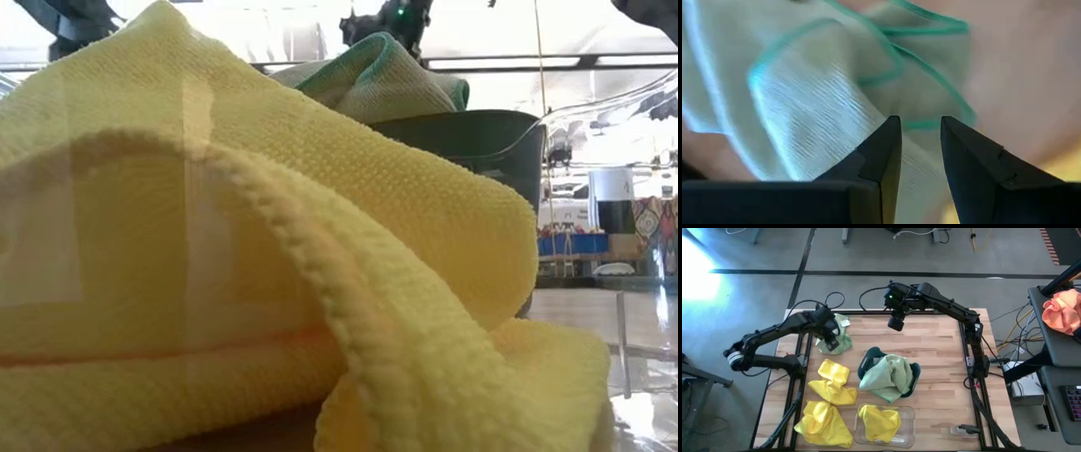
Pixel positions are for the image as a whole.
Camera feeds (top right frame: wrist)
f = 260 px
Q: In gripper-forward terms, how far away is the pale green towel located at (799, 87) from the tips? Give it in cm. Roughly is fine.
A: 4 cm
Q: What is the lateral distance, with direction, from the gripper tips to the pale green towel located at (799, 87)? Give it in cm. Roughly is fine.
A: 7 cm left
